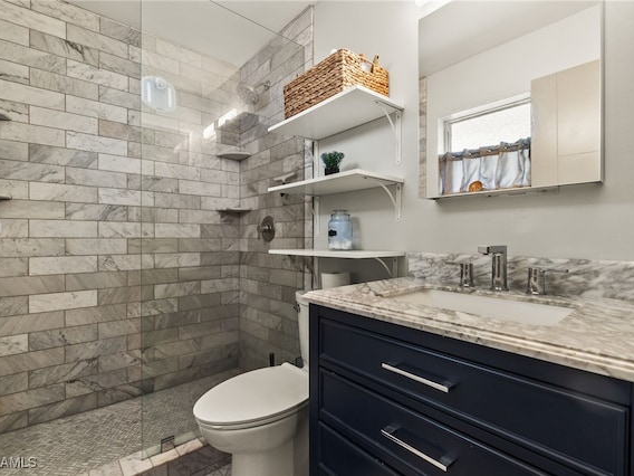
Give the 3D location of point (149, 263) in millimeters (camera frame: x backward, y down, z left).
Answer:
(-2013, 162, 1086)

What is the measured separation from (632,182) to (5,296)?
3092 millimetres

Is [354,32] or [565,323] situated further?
[354,32]

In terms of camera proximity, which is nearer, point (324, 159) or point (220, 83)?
point (324, 159)

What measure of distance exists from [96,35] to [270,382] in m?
2.66

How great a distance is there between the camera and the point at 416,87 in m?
1.46

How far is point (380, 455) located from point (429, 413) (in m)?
0.22

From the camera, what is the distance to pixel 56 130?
2.11 m

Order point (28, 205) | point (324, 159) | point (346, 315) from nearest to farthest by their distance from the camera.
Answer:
point (346, 315)
point (324, 159)
point (28, 205)

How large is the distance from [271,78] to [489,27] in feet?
4.86

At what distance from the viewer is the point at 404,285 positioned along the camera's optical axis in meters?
1.24

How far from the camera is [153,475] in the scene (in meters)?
1.48

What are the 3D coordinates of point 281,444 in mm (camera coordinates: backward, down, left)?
(-1290, 852, 146)

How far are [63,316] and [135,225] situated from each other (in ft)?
2.49

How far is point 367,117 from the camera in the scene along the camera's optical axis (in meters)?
1.64

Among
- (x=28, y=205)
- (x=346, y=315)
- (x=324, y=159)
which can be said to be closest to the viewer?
(x=346, y=315)

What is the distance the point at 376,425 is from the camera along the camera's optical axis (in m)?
0.86

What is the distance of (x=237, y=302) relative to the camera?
229cm

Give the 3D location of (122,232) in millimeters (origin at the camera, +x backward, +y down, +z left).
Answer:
(-2326, -38, 1455)

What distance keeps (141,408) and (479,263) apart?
223 cm

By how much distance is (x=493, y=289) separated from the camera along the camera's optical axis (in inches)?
43.9

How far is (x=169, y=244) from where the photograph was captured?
203 cm

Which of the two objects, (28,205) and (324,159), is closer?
(324,159)
